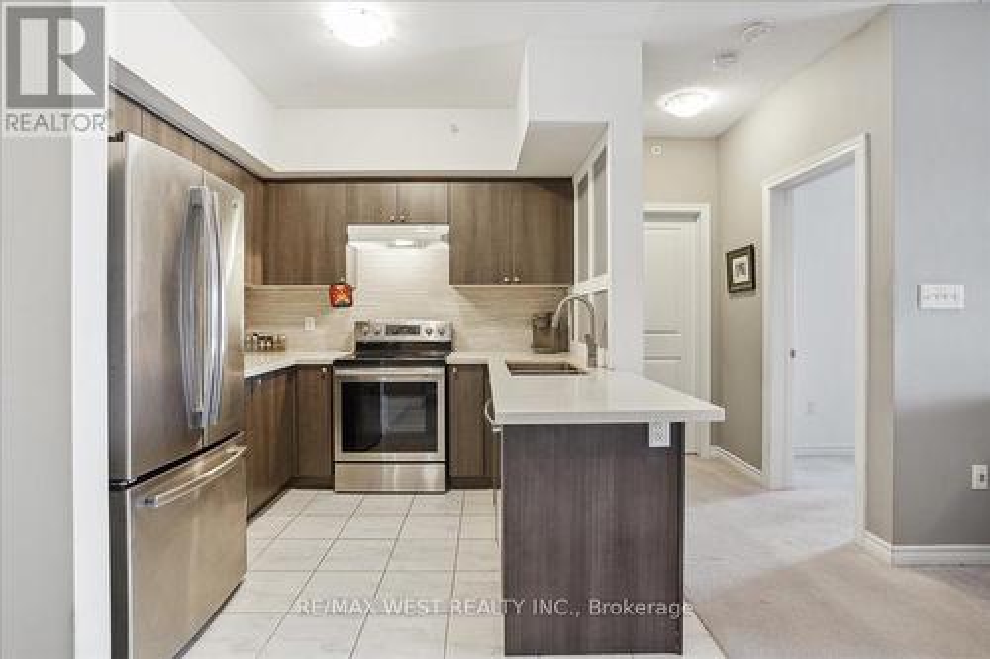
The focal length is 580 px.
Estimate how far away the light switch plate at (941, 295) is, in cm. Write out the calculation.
Edges: (917, 297), (965, 297)
Actual size ≈ 22.6 cm
Size in the image = 965 − 917 = 48 px
Depth = focal length × actual size / size in the image = 580 × 22.6 / 48 = 273.1 cm
